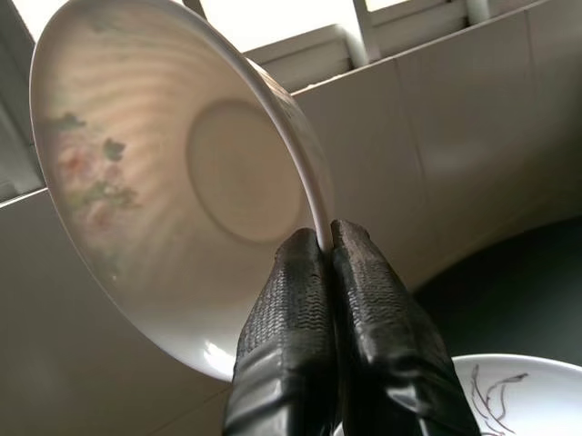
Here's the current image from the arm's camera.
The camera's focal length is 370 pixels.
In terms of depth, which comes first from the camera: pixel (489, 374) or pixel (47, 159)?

pixel (47, 159)

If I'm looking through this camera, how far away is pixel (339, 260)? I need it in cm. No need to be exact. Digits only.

8

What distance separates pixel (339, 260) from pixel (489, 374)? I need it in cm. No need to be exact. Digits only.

21

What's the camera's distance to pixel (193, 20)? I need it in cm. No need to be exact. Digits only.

8

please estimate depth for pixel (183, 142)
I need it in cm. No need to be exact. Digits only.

17

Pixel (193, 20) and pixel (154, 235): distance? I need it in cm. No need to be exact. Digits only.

11

